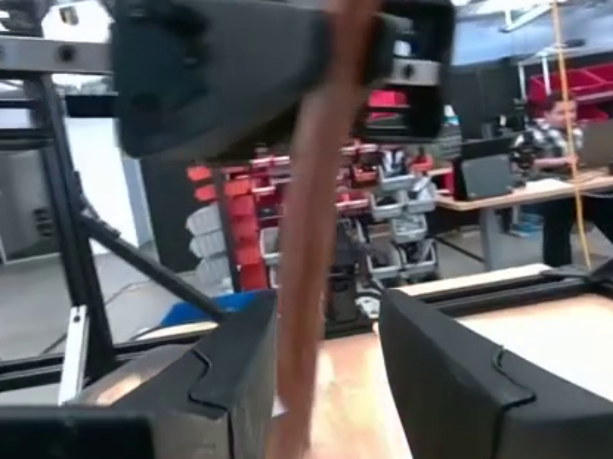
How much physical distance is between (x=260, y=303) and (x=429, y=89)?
13.5cm

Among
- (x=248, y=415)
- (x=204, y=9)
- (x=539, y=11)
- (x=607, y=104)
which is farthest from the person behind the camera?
(x=539, y=11)

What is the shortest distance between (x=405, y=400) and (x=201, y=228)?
2.69m

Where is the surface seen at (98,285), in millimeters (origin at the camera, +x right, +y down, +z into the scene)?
(-298, 80, 665)

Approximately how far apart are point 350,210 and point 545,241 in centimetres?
132.1

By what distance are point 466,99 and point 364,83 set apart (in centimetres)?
440.1

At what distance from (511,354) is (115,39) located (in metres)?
0.13

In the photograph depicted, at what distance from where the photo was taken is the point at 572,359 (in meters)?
0.53

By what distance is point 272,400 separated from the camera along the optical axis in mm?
94

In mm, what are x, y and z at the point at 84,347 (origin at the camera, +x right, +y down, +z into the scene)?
(-299, 159, 626)

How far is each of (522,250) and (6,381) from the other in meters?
3.08

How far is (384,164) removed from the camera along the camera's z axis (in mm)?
2156

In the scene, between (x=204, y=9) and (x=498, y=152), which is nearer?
(x=204, y=9)

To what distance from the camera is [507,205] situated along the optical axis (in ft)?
6.94

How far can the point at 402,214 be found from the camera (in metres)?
2.15

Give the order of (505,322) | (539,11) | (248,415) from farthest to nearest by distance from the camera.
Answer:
(539,11) > (505,322) > (248,415)

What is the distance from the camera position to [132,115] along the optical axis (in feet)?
0.45

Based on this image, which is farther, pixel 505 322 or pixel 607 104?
pixel 607 104

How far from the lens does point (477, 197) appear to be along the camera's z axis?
214.5cm

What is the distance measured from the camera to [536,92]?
418.1 centimetres

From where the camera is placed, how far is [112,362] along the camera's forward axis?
0.68 m

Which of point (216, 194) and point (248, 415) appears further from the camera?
point (216, 194)

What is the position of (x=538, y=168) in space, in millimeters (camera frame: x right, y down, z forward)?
(1193, -313, 2525)
